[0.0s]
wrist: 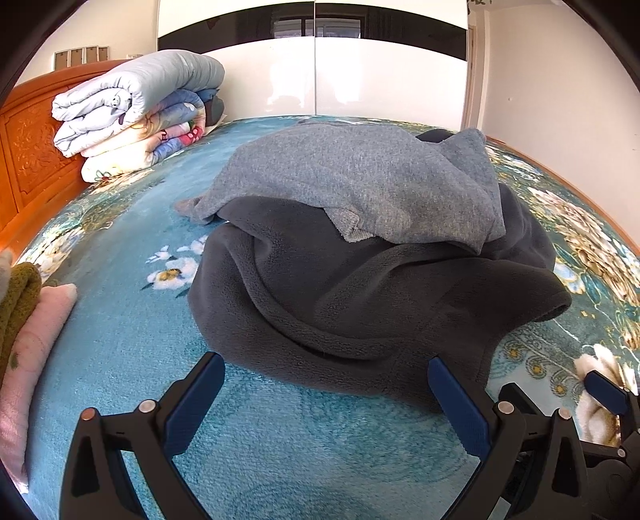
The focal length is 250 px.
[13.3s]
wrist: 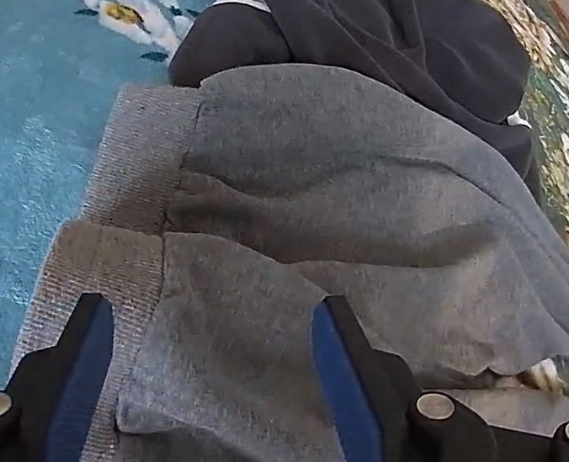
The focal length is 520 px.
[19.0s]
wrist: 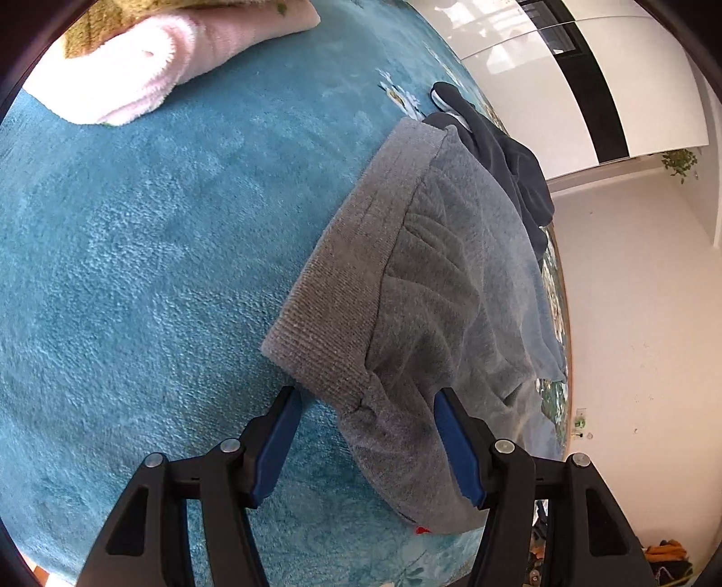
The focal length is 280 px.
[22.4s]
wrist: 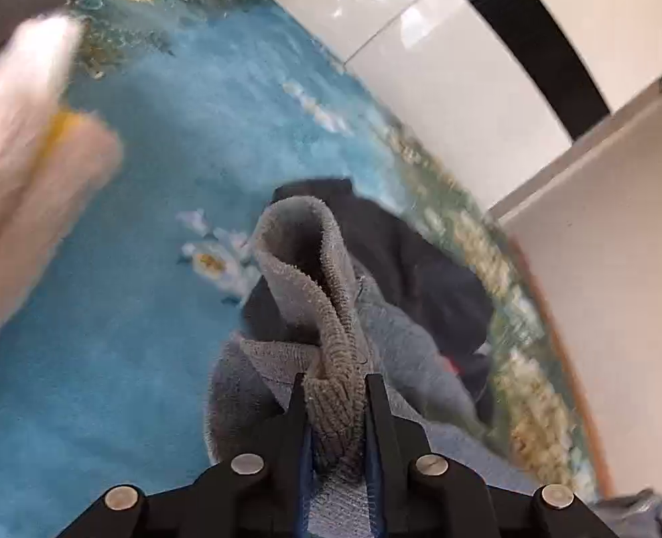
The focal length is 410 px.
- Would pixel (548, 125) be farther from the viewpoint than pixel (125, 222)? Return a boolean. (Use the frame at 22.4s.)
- True
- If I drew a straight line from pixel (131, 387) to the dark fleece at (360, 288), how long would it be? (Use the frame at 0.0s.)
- 18 cm.
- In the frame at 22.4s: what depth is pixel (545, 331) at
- 124 cm.
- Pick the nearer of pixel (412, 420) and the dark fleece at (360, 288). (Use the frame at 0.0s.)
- Pixel (412, 420).
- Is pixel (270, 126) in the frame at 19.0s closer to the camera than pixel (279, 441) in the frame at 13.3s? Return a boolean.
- True
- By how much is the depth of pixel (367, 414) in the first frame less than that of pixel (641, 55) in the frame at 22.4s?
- 125 cm.
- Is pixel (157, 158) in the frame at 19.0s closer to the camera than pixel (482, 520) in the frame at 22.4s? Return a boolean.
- False
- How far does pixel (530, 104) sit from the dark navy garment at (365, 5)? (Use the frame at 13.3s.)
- 45 cm.
